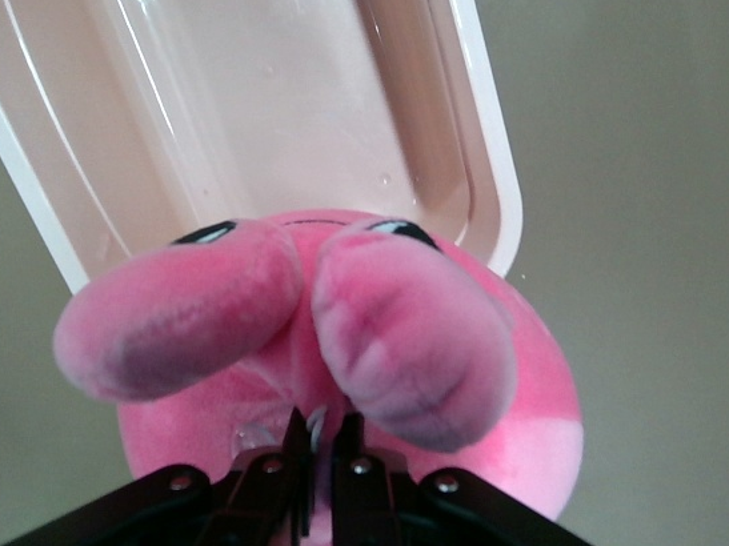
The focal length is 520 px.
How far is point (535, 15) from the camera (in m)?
0.379
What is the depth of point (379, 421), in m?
0.115
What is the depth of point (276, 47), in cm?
37.3
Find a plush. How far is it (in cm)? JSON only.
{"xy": [329, 313], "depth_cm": 12.0}
